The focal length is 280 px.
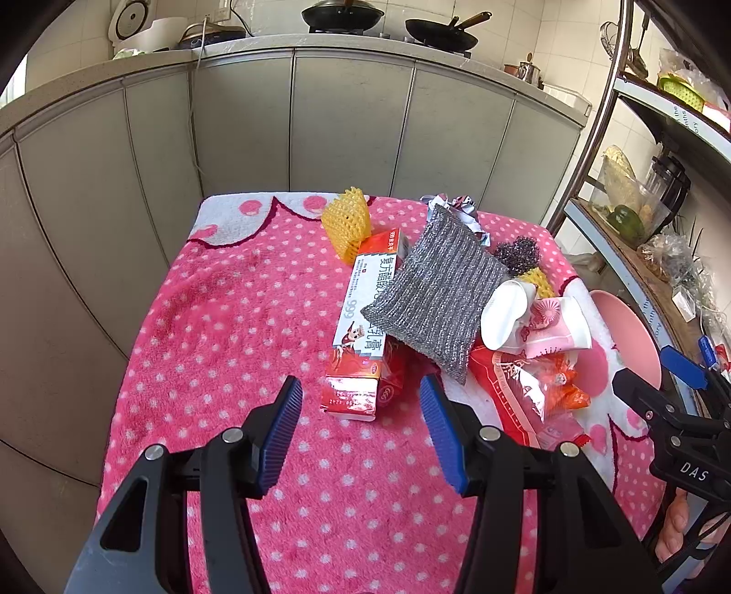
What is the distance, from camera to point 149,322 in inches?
7.39

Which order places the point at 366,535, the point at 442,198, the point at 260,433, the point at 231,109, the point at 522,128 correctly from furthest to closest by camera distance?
the point at 522,128 → the point at 231,109 → the point at 442,198 → the point at 366,535 → the point at 260,433

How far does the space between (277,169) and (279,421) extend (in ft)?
3.45

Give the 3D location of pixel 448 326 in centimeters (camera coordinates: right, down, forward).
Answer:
(6.3, 1.1, 20.0)

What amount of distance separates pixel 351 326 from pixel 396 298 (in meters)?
0.04

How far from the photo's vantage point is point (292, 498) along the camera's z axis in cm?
13.6

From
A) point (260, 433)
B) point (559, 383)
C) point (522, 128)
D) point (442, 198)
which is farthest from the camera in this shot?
point (522, 128)

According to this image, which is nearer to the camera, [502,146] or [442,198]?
[442,198]

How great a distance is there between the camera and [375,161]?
930 mm

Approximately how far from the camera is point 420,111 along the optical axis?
0.78 metres

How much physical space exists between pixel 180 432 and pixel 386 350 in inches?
5.99

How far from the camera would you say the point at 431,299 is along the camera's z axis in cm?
20.4

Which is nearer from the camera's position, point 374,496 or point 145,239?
point 374,496

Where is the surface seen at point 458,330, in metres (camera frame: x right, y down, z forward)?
(0.071, 0.014, 0.202)

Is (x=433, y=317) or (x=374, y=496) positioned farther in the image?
(x=433, y=317)

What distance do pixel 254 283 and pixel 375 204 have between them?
186mm

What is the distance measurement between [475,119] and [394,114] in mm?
301

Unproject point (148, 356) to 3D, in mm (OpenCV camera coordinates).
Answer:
(-168, 36, 172)

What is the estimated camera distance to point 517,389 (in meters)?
0.17

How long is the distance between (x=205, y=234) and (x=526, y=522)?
0.40 meters

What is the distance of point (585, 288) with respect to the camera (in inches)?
11.54

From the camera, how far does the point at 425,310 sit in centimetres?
19.7

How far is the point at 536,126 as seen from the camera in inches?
30.23
